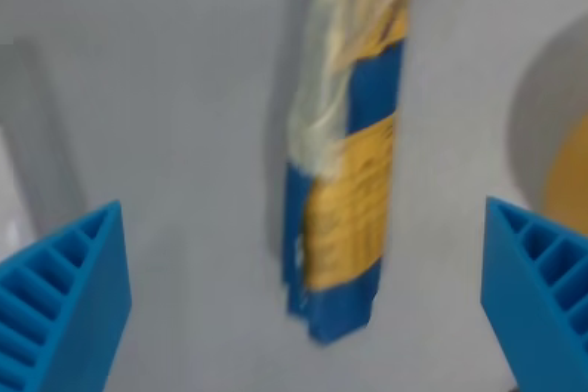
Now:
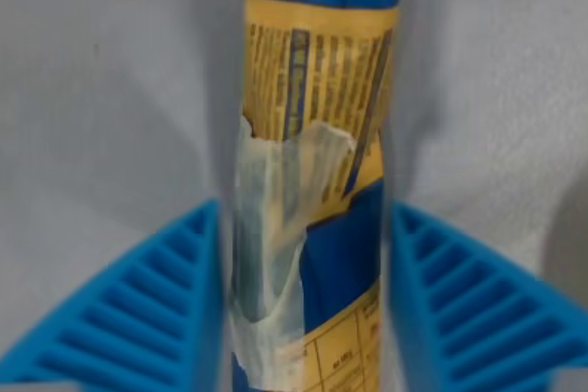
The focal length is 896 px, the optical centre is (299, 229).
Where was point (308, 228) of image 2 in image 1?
[355, 61]
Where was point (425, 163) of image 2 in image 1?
[433, 33]
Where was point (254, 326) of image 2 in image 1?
[310, 128]
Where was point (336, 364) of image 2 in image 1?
[363, 166]
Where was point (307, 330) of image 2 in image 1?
[347, 135]
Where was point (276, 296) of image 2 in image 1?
[329, 104]
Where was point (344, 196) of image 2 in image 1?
[379, 42]
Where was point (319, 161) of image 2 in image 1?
[369, 9]
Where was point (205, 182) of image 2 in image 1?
[273, 36]
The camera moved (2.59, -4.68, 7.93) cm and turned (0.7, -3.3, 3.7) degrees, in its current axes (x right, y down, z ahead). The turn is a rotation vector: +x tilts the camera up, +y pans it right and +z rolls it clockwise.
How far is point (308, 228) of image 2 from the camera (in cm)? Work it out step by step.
Same point in image 1: (355, 61)
Lens distortion: small
With the camera's turn undone = (355, 61) rotated by (-0.7, 3.3, -3.7) degrees = (396, 67)
Parallax in y = 67 - 228 = -161 px
Pixels from centre = 67 - 229 = -162 px
Depth = (focal length · move down - pixels from centre · move ahead) / parallax = (896 · (-4.68) - (-162) · 7.93) / (-161) = (-4193.28 - (-1284.66)) / (-161) = -2908.62 / (-161) = 18.1 cm
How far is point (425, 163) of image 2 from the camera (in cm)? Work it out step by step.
Same point in image 1: (433, 33)
Lens distortion: small
With the camera's turn undone = (433, 33) rotated by (-0.7, 3.3, -3.7) degrees = (473, 33)
Parallax in y = 33 - 163 = -130 px
Pixels from centre = 33 - 229 = -196 px
Depth = (focal length · move down - pixels from centre · move ahead) / parallax = (896 · (-4.68) - (-196) · 7.93) / (-130) = (-4193.28 - (-1554.28)) / (-130) = -2639 / (-130) = 20.3 cm
